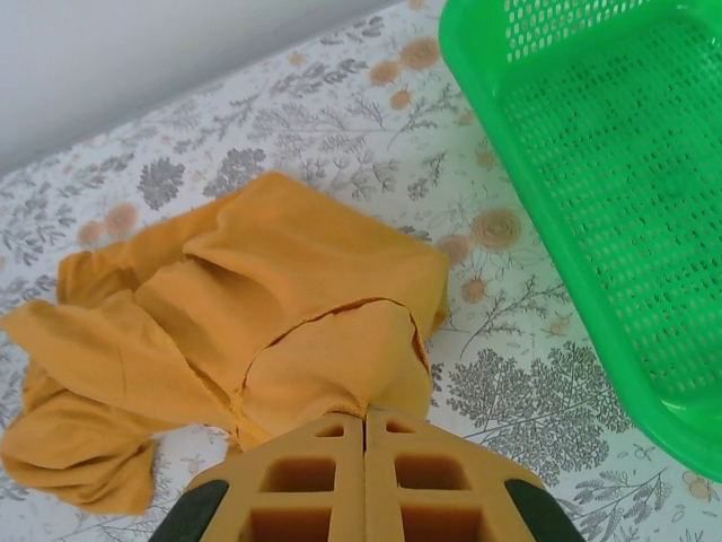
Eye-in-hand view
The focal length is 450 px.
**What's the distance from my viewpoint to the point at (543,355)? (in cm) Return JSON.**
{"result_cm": 33.2}

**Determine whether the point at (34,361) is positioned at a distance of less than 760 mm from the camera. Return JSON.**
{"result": true}

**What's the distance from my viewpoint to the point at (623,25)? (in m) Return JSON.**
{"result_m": 0.386}

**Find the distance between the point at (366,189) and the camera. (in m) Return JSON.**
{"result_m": 0.412}

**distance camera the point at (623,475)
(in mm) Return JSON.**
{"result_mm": 297}

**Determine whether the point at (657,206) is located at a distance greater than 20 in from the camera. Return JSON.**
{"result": false}

